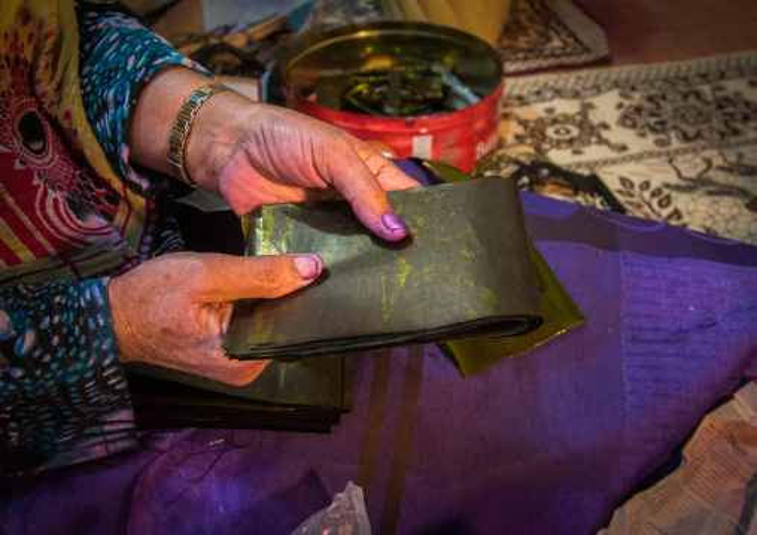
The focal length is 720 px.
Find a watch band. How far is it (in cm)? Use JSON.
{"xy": [187, 127], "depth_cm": 39.8}
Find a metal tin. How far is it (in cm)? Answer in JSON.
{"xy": [403, 51], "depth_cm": 77.8}
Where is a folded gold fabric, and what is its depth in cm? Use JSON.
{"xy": [400, 276], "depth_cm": 33.5}
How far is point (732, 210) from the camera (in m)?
0.690
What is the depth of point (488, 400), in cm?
39.2
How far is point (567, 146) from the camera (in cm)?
77.7
